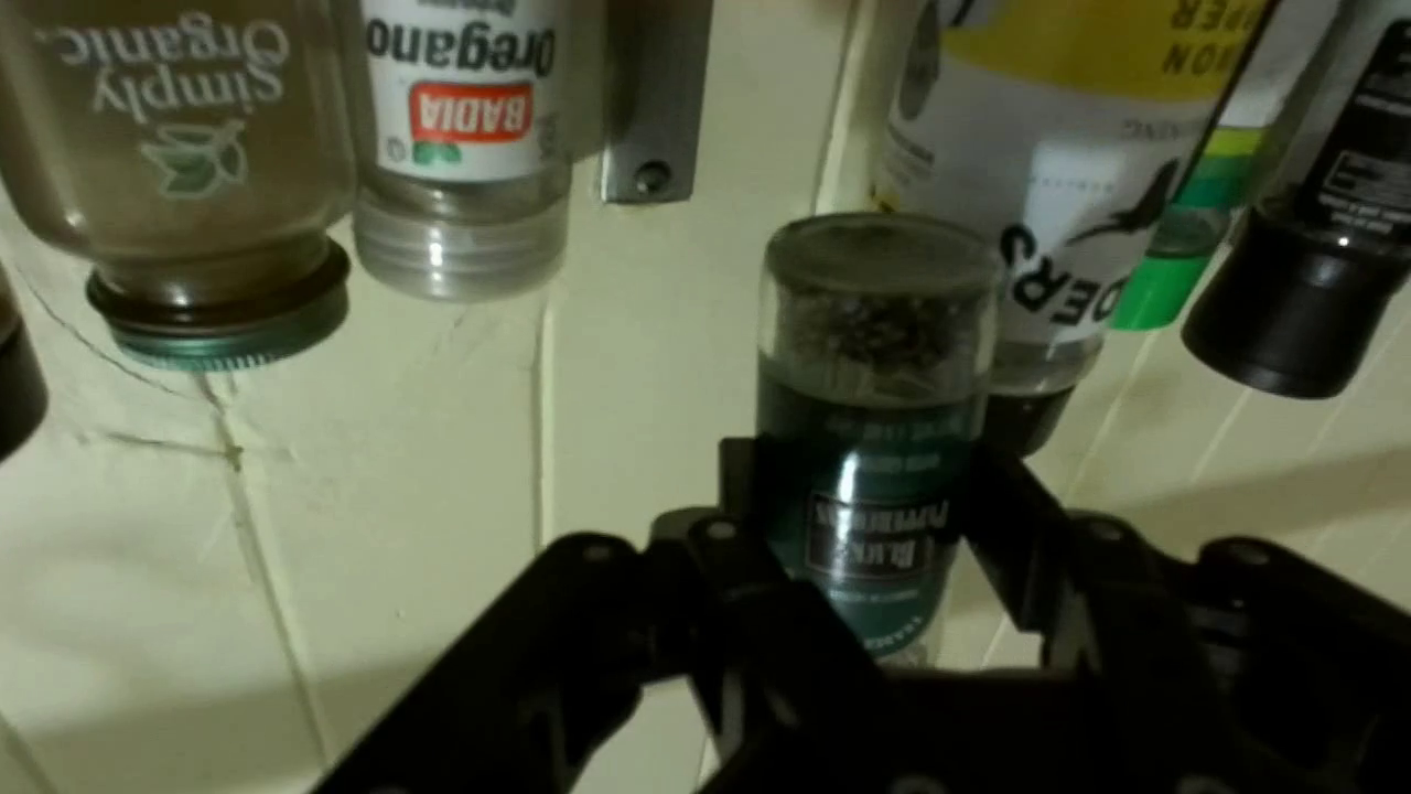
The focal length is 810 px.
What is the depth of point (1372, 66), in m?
0.198
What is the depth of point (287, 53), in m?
0.123
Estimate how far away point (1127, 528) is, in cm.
12.7
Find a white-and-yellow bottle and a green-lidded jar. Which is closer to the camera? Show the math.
White-and-yellow bottle: at (1024, 165), depth ≈ 16.1 cm
Green-lidded jar: at (176, 165), depth ≈ 12.2 cm
Depths: 12.2 < 16.1
Answer: green-lidded jar
